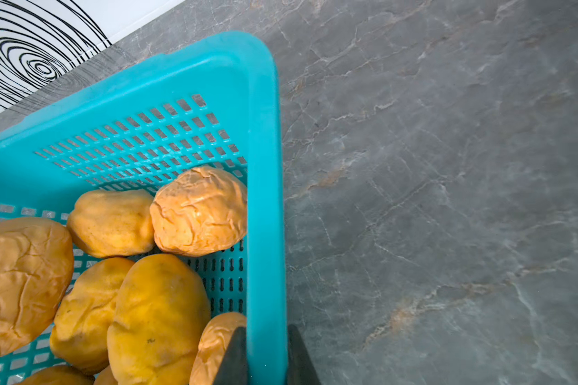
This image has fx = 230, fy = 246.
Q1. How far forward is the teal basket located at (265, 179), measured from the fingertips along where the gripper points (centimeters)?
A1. 1.7 centimetres

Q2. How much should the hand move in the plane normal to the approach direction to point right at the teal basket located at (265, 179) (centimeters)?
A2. left 0.1 centimetres, up 5.8 centimetres

